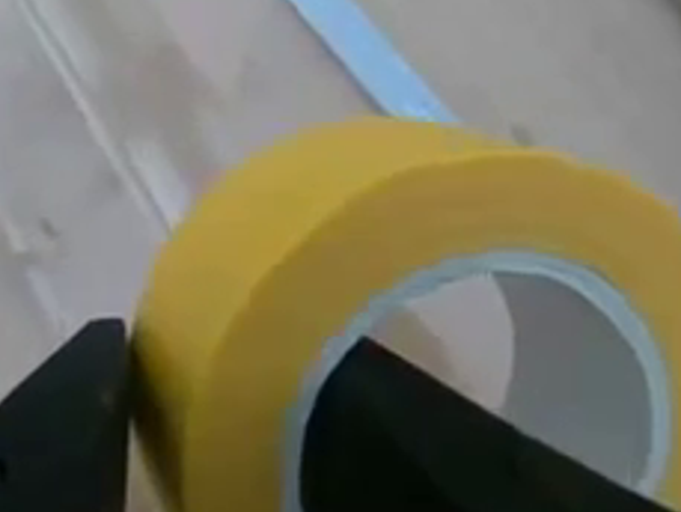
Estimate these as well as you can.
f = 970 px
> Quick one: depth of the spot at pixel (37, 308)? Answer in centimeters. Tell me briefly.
The z-distance from the camera to the spot at pixel (37, 308) is 17.2cm.
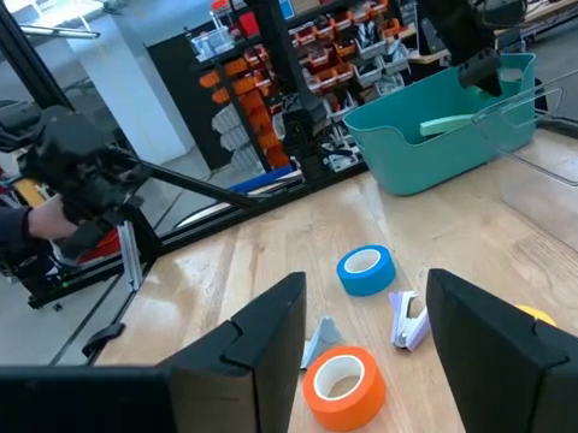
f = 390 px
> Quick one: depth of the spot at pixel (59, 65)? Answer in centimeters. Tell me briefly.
The z-distance from the camera to the spot at pixel (59, 65) is 504.1cm.
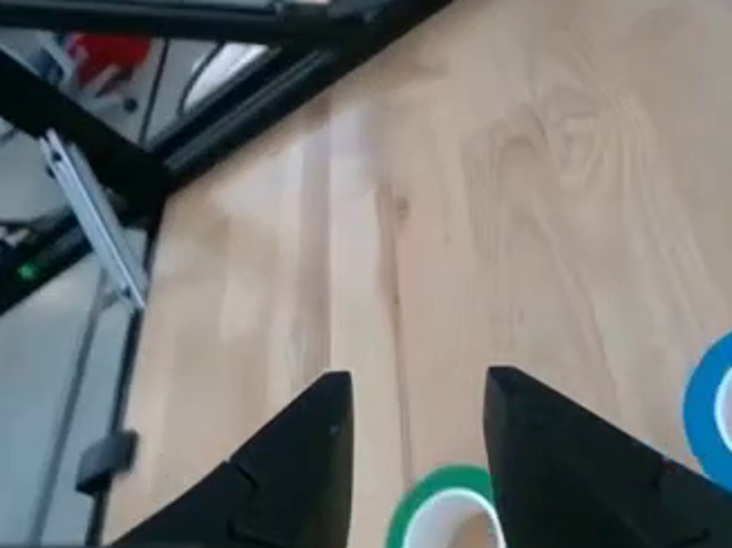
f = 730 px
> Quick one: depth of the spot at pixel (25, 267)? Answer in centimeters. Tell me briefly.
The z-distance from the camera to the spot at pixel (25, 267) is 71.4cm.
